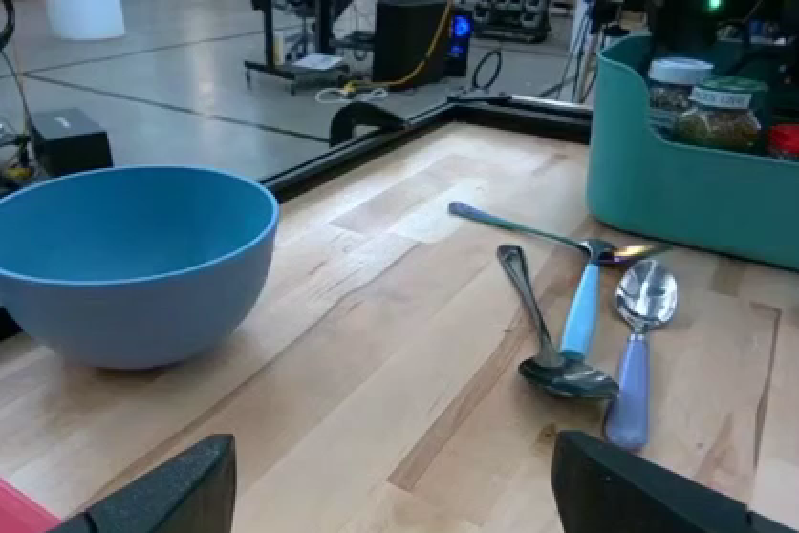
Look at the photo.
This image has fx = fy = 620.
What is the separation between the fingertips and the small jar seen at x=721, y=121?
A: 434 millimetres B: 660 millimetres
A
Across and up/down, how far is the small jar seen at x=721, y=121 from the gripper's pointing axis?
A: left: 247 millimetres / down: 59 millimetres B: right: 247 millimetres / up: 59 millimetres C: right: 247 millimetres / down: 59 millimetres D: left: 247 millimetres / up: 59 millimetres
B
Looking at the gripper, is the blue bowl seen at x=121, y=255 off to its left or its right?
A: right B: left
B
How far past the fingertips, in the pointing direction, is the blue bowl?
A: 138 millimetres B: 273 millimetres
B
